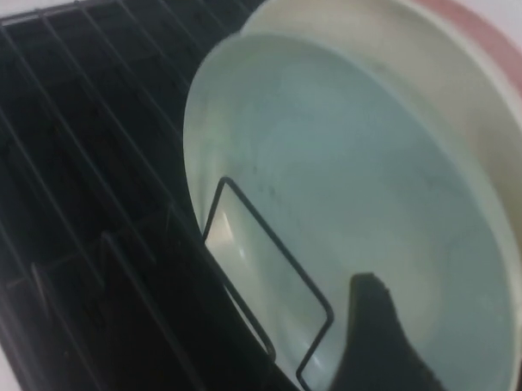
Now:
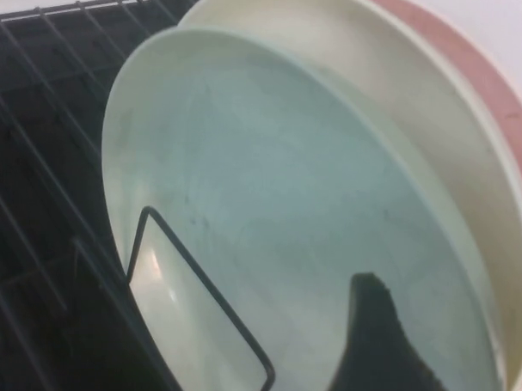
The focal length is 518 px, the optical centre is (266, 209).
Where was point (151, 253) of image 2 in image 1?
[223, 216]
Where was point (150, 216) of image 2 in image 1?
[226, 185]
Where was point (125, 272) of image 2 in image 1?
[202, 232]
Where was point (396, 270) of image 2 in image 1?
[440, 229]
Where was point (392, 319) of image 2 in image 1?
on the gripper
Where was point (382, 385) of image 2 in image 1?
on the gripper
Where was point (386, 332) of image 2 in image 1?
on the gripper
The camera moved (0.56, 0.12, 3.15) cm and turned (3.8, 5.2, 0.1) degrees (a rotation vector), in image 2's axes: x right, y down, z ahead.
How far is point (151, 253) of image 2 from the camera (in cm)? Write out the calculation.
In image 1: (223, 216)
Lens distortion: small
With the camera's turn undone = (223, 216) rotated by (-3.8, -5.2, -0.1) degrees = (175, 251)
Shift in x = 175 - 151 = 24 px
Pixels from centre = 175 - 266 = -91 px
Depth = (focal length × move right - pixels from centre × move ahead) / shift = (518 × 0.56 - (-91) × 3.15) / 24 = (290.08 - (-286.65)) / 24 = 576.73 / 24 = 24.0 cm
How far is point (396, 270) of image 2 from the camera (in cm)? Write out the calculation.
In image 1: (440, 229)
Lens distortion: small
With the camera's turn undone = (440, 229) rotated by (-3.8, -5.2, -0.1) degrees = (390, 262)
Shift in y = 262 - 270 = -8 px, too small to triangulate
Estimated depth ≈ 14.0 cm
